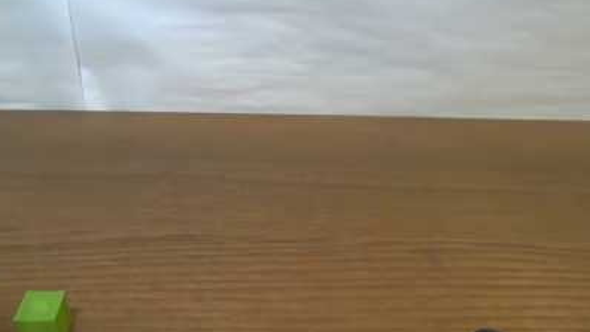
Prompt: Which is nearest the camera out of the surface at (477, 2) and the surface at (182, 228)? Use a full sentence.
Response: In the depth comparison of the surface at (477, 2) and the surface at (182, 228), the closer one is the surface at (182, 228).

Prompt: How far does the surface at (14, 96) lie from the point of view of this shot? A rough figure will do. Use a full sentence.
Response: The surface at (14, 96) has a depth from the camera of 61 centimetres.

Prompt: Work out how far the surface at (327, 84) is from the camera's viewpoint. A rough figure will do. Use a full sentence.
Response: The surface at (327, 84) appears at a camera distance of 63 centimetres.

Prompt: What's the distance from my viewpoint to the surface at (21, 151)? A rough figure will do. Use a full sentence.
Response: The surface at (21, 151) lies at roughly 52 centimetres from the camera.

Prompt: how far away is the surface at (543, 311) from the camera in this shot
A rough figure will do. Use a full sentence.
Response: The z-distance from the camera to the surface at (543, 311) is 36 centimetres.

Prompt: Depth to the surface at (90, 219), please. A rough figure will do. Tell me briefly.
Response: The depth of the surface at (90, 219) is 42 centimetres.

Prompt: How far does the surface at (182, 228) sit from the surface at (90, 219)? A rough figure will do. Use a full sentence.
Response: Measured in 3D, the distance from the surface at (90, 219) to the surface at (182, 228) is 9 centimetres.

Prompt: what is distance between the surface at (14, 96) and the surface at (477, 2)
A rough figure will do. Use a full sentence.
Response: A string stretched from the surface at (14, 96) to the surface at (477, 2) would measure 58 centimetres.

